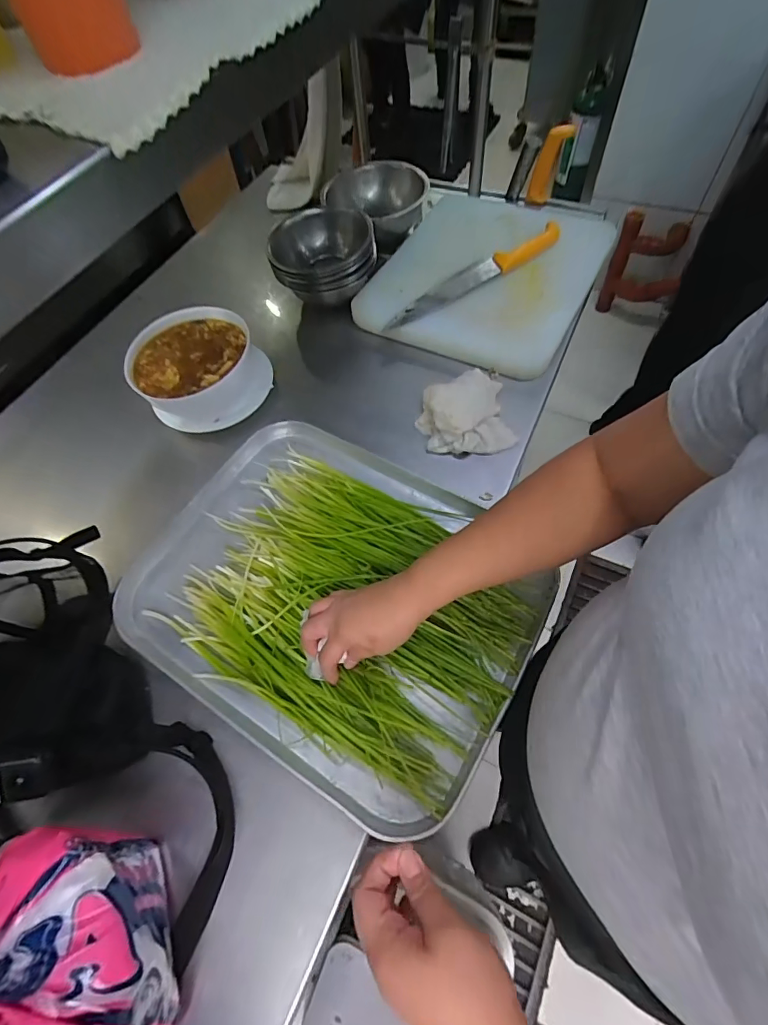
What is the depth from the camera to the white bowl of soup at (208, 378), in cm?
70.3
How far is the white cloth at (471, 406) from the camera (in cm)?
65.4
